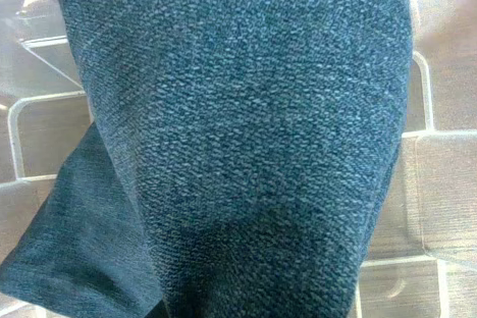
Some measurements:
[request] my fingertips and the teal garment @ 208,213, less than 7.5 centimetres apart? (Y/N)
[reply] Y.
